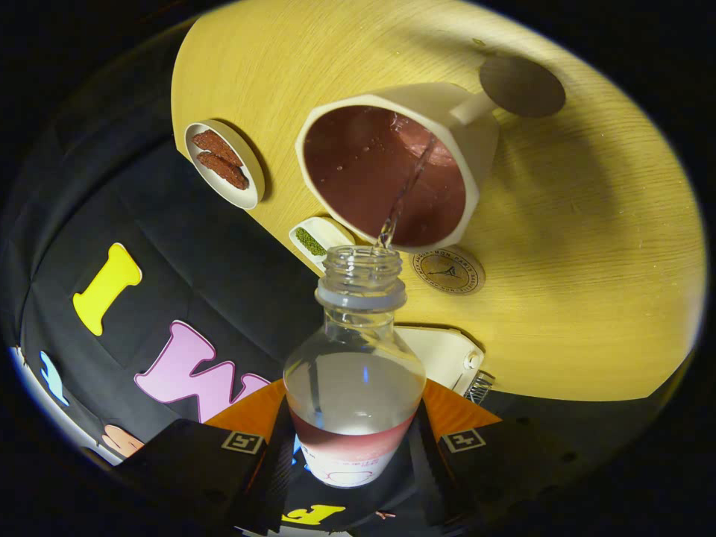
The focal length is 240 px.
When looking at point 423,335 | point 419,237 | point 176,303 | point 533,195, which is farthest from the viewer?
point 176,303

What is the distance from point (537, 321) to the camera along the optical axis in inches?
9.83

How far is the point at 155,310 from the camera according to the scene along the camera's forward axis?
468 millimetres

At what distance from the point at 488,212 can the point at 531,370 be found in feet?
1.388

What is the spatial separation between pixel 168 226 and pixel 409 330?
68.3cm

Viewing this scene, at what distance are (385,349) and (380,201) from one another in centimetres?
8.9

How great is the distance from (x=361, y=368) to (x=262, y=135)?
30.3 cm

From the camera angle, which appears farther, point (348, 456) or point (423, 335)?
point (423, 335)

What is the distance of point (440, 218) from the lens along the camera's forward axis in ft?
0.366

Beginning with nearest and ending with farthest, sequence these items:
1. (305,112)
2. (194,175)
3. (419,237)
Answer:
(419,237) → (305,112) → (194,175)

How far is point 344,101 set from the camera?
0.230 ft

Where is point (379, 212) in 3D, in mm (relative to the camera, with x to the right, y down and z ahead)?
(11, -34, 127)

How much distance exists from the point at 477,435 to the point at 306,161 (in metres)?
0.154

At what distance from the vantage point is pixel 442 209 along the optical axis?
0.380ft

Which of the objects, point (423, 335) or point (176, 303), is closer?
point (423, 335)

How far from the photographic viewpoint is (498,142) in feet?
0.408

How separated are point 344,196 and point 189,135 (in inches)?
14.65

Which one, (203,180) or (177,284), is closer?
(177,284)

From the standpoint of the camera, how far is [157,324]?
46.2 centimetres

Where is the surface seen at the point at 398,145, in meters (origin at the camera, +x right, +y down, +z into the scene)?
(0.029, -0.101, 0.152)

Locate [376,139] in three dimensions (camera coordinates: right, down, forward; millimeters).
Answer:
(12, -96, 138)

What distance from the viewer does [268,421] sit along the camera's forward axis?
3.09 inches

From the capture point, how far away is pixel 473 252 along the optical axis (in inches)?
9.09
